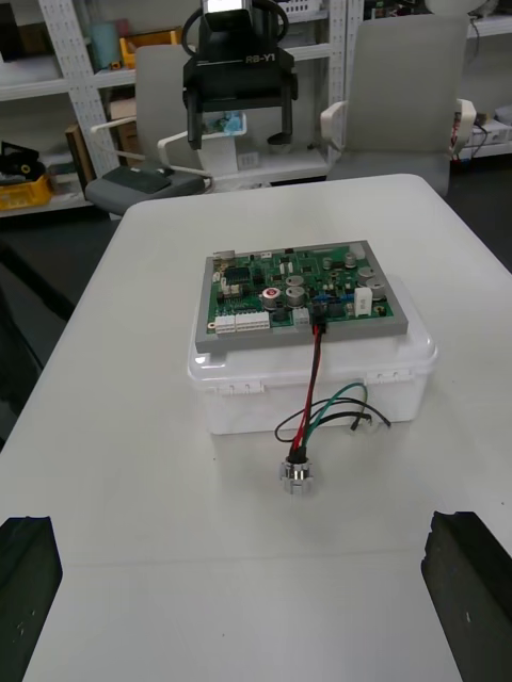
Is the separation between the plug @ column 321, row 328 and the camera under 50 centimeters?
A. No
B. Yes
B

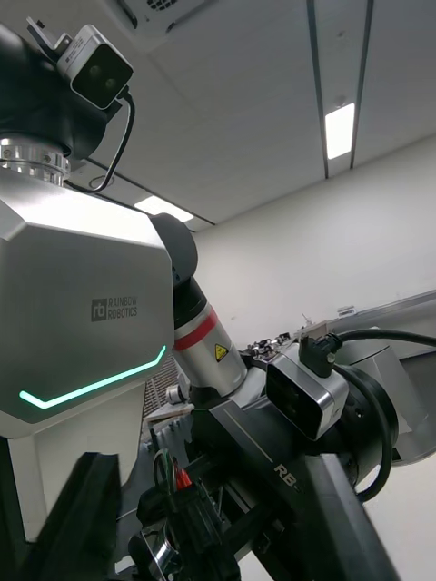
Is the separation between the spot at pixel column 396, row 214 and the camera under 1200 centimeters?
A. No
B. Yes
B

